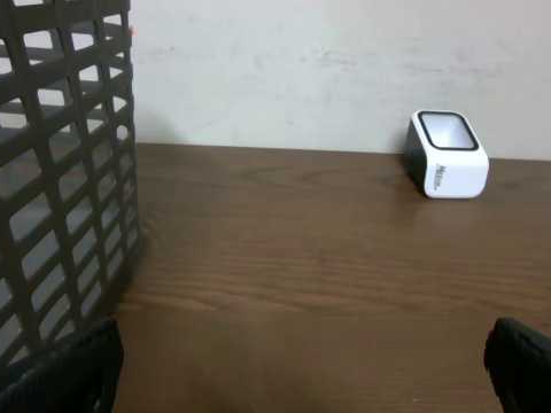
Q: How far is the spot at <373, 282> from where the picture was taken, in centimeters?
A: 34.7
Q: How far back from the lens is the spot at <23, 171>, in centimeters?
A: 17.8
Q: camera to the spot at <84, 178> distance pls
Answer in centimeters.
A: 22.4
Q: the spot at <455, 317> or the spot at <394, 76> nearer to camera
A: spot at <455, 317>
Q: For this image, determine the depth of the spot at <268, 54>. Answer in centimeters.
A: 53.2
